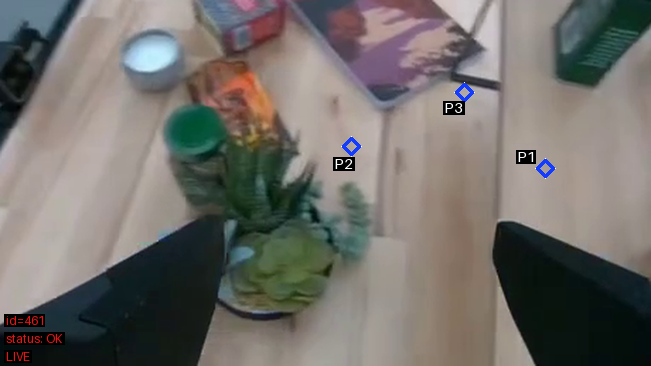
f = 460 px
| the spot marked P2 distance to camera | 0.457 m |
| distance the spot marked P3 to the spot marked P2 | 0.146 m |
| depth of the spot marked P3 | 0.496 m |
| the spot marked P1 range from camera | 0.288 m |
